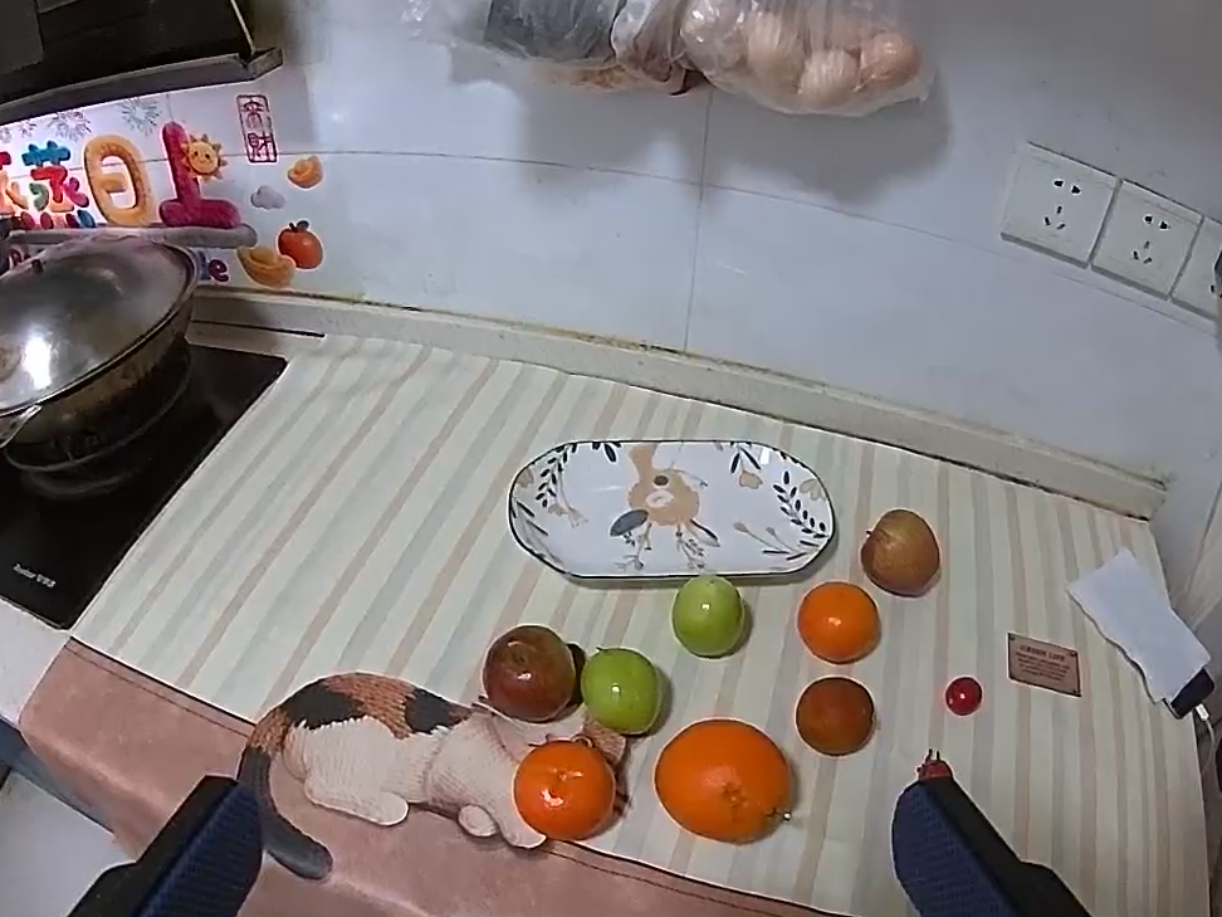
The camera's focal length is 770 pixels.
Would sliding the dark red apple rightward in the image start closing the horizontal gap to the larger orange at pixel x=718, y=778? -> yes
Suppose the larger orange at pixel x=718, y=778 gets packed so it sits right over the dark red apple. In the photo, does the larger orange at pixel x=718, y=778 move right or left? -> left
